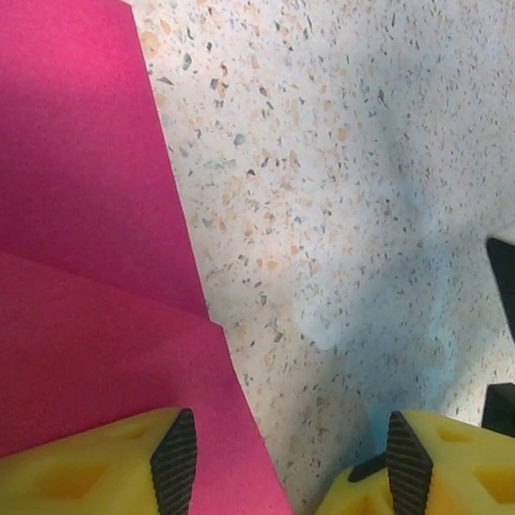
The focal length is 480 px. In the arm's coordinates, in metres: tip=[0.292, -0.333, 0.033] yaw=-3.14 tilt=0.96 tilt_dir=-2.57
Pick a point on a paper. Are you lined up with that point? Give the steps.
Paper: at (26, 269)
Where the gripper would land if it went straight down: (225, 410)
Offset right in the picture ≈ -0.042 m
Offset up in the picture ≈ 0.032 m
Picture right, in the arm's axes = (cos(yaw), sin(yaw)) = (cos(-3.14), sin(-3.14)) = (-1.000, -0.002)
Picture up, in the arm's axes = (-sin(yaw), cos(yaw)) = (0.002, -1.000)
Move = offset right * picture right + offset up * picture up = -0.042 * (-1.000, -0.002) + 0.032 * (0.002, -1.000) = (0.042, -0.032) m
New position = tip + move = (0.292, -0.333) + (0.042, -0.032) = (0.334, -0.365) m
Length of the move = sqrt(0.042^2 + (-0.032)^2) = 0.053 m
Lined up (within 0.02 m)? 0.053 >= 0.02, so no
